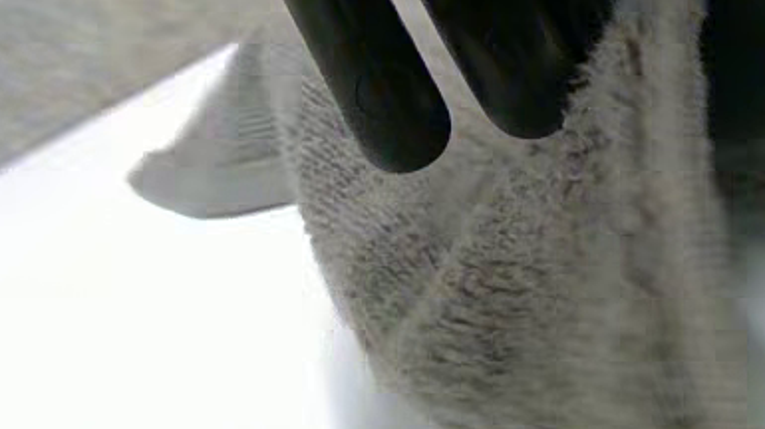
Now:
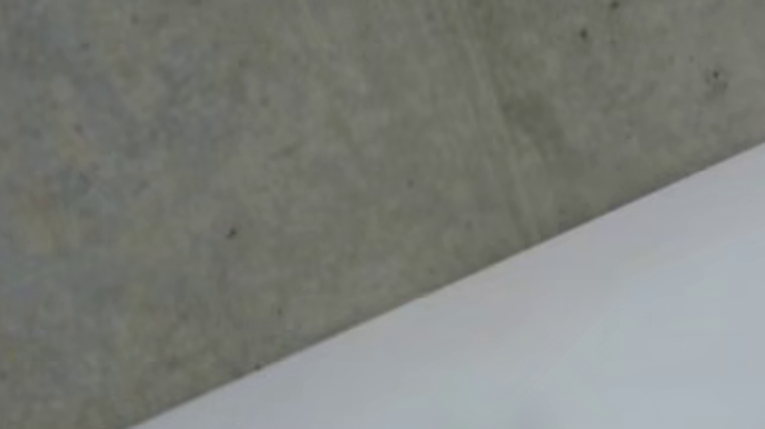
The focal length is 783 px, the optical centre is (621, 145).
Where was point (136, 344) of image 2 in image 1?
[125, 10]
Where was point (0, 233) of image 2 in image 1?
out of view
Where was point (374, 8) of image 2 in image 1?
out of view
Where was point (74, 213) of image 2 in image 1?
out of view
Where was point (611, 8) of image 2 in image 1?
out of view
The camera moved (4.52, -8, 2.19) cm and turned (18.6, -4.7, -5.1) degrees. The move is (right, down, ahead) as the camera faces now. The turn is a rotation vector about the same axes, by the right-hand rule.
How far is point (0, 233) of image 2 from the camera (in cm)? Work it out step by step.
Same point in image 1: out of view, so can't triangulate
Depth by eye ≈ 49.7 cm
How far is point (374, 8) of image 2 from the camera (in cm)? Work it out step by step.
Same point in image 1: out of view, so can't triangulate
Depth by eye ≈ 59.1 cm
